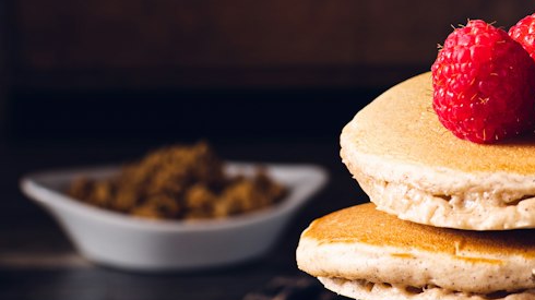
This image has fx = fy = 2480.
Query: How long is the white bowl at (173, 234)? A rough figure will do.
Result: 0.09 m
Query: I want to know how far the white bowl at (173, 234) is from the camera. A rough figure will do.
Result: 0.77 m
